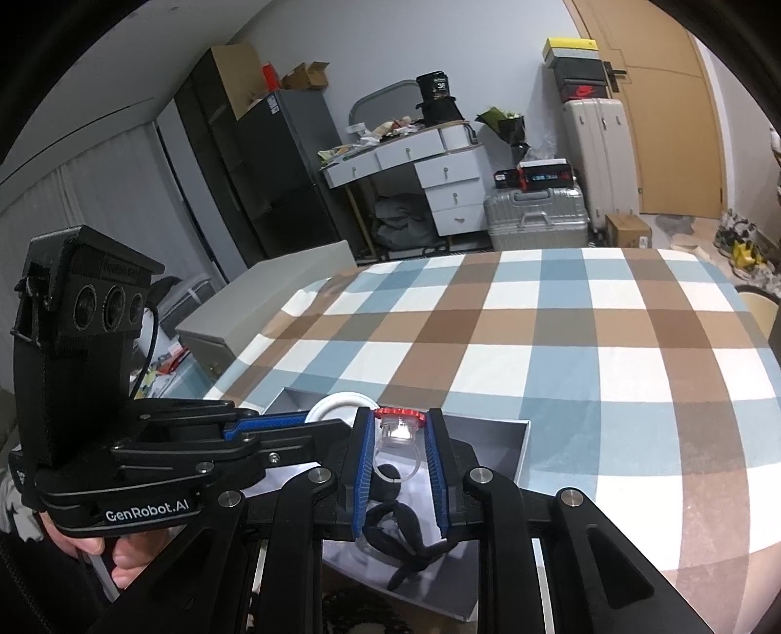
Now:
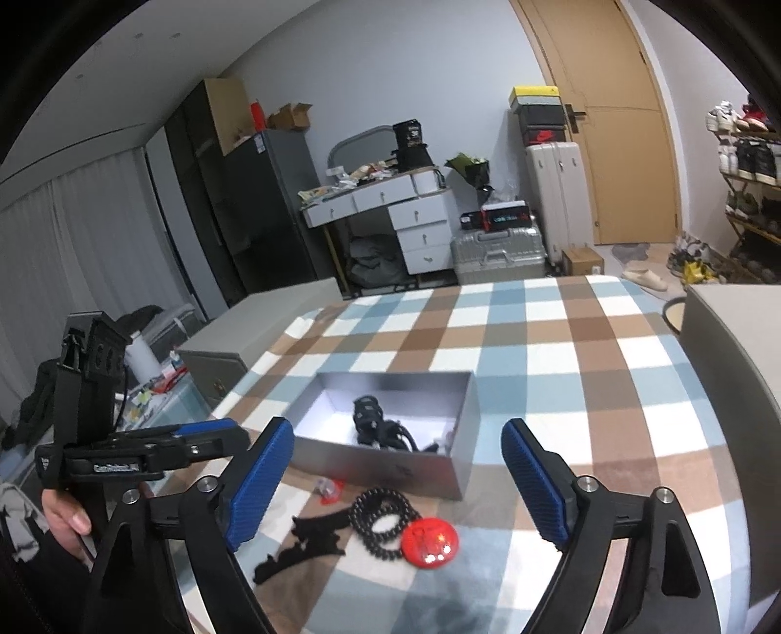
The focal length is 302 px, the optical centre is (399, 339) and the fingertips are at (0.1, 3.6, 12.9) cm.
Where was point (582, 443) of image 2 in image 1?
[672, 531]
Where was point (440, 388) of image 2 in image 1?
[481, 441]
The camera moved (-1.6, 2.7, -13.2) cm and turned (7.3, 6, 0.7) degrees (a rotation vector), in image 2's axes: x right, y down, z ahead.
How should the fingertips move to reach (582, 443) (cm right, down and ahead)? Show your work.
In image 1: (672, 531)
Lens distortion: too large to triangulate
Estimated depth ~ 22.1 cm
Right of the camera ~ 16.3 cm
Down from the camera ~ 9.3 cm
From the fingertips = (right, down, depth) - fingertips = (16.3, 9.3, 22.1) - (0.1, 3.6, 12.9) = (16.2, 5.7, 9.2) cm
If I closed now, would that point be between the fingertips? no
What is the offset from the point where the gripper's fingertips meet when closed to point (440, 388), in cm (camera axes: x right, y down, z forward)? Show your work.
In image 1: (481, 441)
Lens distortion: small
Without the rotation = (481, 441) rotated by (-7.3, -6, -0.7) degrees = (453, 482)
Disparity in y = 482 - 388 = 94 px
Pixels from centre = 482 - 339 = 143 px
Depth = (focal length * move down - pixels from centre * move ahead) / disparity = (302 * 2.7 - 143 * (-13.2)) / 94 = (815.4 - (-1887.6)) / 94 = 2703 / 94 = 28.8 cm
Right of the camera = (x - centre x) * depth / focal length = (440 - 399) * 28.8 / 302 = 3.9 cm
Down from the camera = (y - centre y) * depth / focal length = (388 - 339) * 28.8 / 302 = 4.7 cm
From the fingertips = (right, down, depth) - fingertips = (3.9, 4.7, 28.8) - (0.1, 3.6, 12.9) = (3.8, 1.1, 15.9) cm
If I closed now, would that point be between the fingertips? no
